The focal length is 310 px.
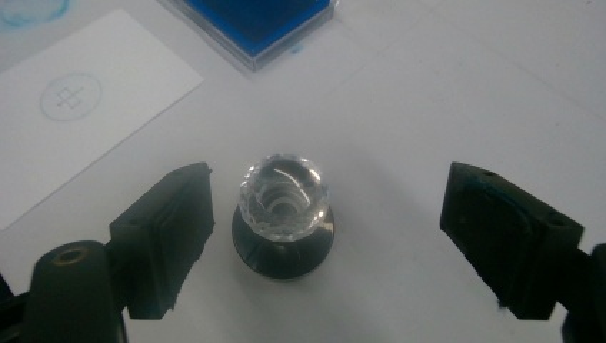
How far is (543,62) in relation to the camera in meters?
0.249

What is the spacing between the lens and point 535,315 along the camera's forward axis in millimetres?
71

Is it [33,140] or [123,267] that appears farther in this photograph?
[33,140]

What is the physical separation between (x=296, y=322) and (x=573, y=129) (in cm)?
23.6

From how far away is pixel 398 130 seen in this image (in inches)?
8.41

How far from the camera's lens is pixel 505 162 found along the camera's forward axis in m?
0.209

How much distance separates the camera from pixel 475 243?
8.3 centimetres

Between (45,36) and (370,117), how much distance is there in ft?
0.818

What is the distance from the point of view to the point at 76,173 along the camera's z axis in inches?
7.38

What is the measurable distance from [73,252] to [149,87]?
0.183 m

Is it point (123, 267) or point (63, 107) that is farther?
point (63, 107)

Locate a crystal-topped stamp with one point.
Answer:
(283, 215)

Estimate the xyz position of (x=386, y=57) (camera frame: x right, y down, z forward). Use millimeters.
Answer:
(65, -88, 240)

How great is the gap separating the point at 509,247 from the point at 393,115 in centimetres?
15.8

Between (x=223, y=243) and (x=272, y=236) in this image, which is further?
(x=223, y=243)

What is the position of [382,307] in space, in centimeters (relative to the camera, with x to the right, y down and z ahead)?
(4.3, 7.4, 16.7)

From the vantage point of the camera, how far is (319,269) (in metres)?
0.174

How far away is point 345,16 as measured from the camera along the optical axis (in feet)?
0.841
